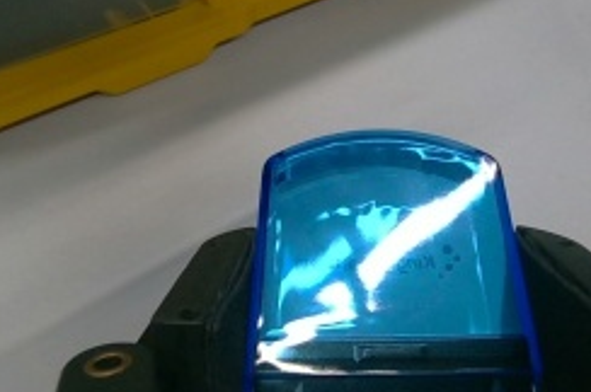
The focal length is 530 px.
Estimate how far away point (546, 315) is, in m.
0.087
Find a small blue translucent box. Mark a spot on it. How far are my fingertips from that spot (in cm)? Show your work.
Where the fingertips would meet: pixel (374, 272), depth ≈ 11.4 cm
Small blue translucent box: pixel (391, 344), depth ≈ 8.7 cm
Ahead = object depth − fingertip depth = 8.7 − 11.4 = -2.7 cm
Right of the fingertips ≈ 0.1 cm
Down from the fingertips ≈ 1.0 cm
Distance = √(ahead² + right² + down²) = √((-2.7)² + 0.1² + 1.0²) = 2.9 cm
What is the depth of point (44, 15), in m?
0.220
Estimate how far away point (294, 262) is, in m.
0.091
